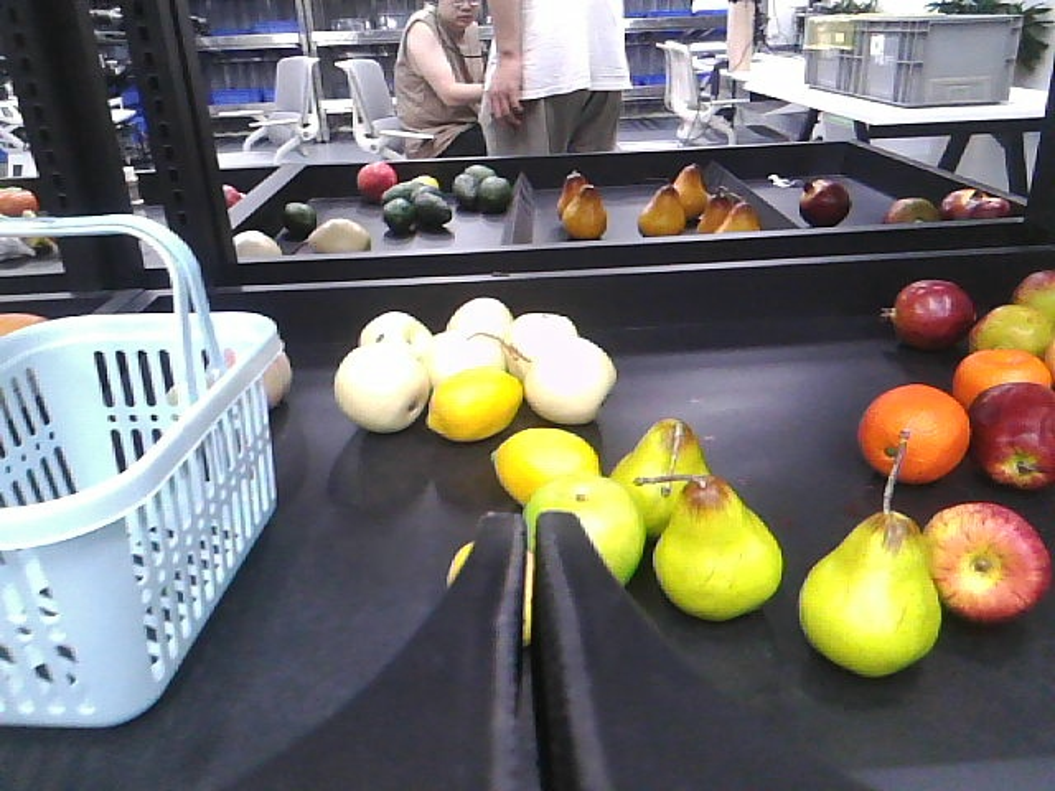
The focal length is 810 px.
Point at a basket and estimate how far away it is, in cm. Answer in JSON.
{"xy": [132, 493], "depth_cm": 39.7}
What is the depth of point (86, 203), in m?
0.959
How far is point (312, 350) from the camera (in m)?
0.962
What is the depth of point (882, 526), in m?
0.455
